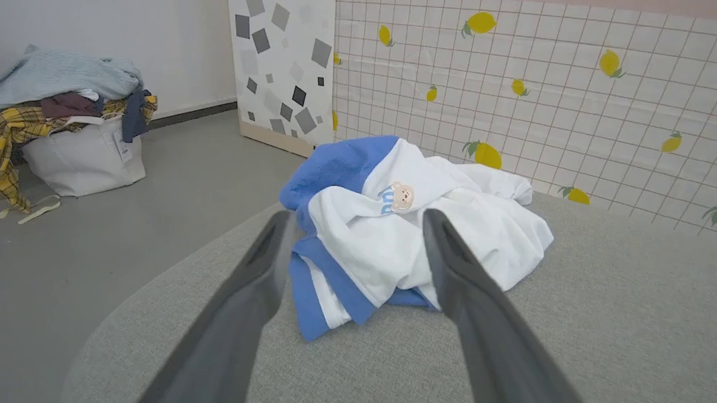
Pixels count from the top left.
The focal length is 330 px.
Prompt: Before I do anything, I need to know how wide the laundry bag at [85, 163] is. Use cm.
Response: My estimate is 22.6 cm.

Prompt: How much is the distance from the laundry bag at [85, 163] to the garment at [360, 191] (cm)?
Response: That's roughly 121.4 cm.

